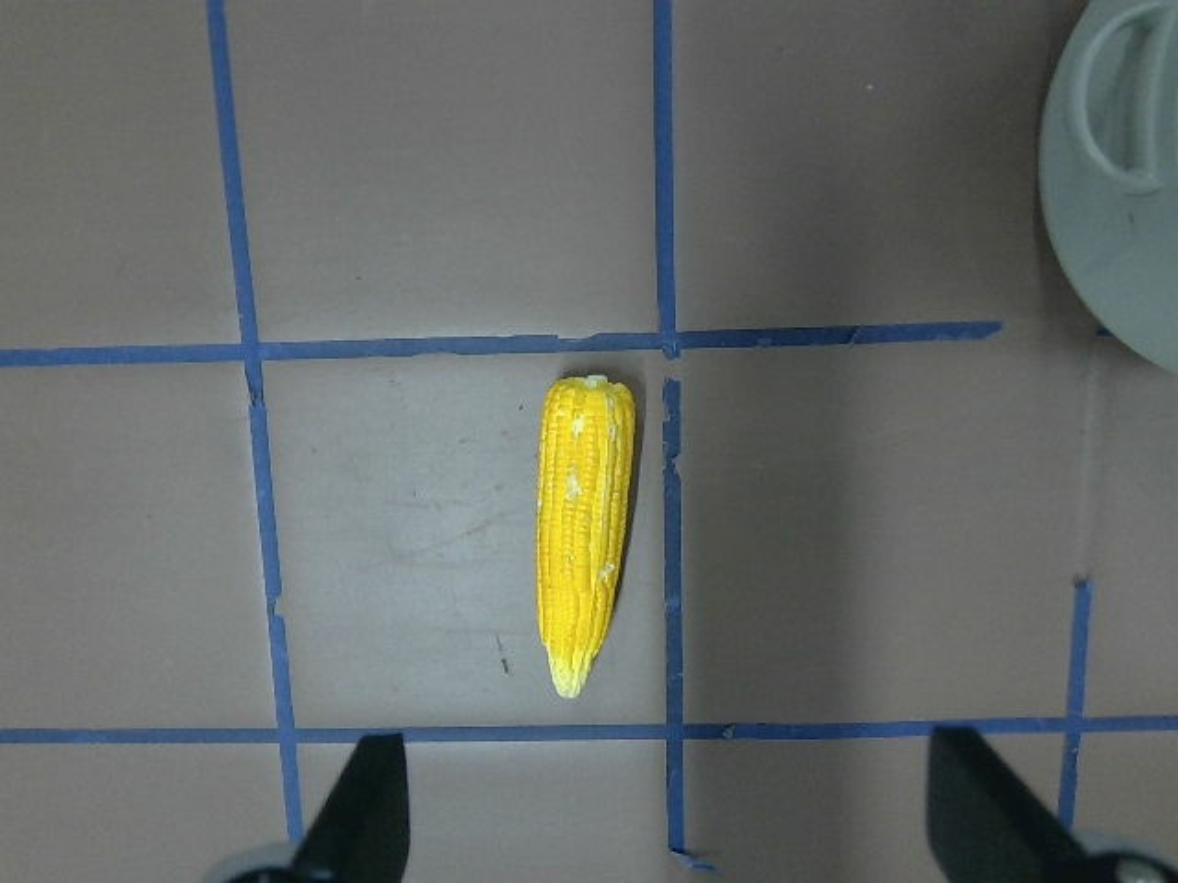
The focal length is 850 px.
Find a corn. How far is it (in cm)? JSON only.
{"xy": [586, 424], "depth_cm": 43.8}
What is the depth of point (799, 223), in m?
0.46
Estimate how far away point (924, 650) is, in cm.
50.3
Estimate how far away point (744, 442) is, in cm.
48.6
